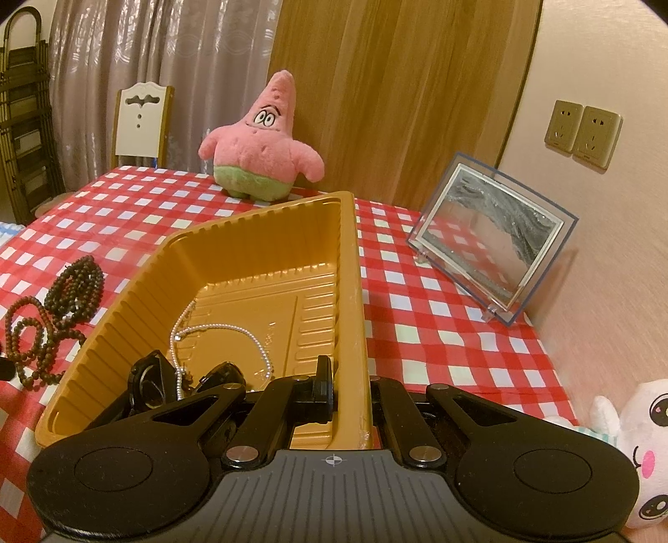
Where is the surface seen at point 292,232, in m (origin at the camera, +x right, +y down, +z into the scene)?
(-0.040, -0.054, 0.292)

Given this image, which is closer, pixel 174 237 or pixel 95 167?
pixel 174 237

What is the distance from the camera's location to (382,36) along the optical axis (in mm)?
429

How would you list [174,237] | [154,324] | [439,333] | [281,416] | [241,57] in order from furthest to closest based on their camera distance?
1. [241,57]
2. [439,333]
3. [174,237]
4. [154,324]
5. [281,416]

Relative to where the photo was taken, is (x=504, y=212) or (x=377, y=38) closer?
(x=504, y=212)

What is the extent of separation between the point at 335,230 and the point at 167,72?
4.995 ft

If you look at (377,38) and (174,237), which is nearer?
(174,237)

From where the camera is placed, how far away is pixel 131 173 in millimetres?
555

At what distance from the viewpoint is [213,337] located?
0.255 metres

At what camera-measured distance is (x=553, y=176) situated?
0.382 metres

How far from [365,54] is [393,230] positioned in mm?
344

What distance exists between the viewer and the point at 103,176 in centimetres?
52.4

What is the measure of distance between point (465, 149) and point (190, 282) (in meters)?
0.560

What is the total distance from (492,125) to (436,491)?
2.196 feet

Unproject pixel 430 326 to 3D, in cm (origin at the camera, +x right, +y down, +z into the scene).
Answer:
(11.3, 4.3, 35.1)

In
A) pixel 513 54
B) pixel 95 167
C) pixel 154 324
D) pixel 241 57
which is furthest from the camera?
pixel 95 167

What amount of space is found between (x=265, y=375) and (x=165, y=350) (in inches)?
4.47

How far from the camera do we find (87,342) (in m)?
0.165

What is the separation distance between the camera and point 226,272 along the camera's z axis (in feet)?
1.044

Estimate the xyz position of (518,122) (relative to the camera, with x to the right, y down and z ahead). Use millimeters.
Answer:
(374, -338, 483)

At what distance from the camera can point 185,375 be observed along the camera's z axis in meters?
0.202

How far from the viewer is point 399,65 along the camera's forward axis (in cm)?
46.2

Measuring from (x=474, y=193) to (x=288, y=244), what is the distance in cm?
28.5
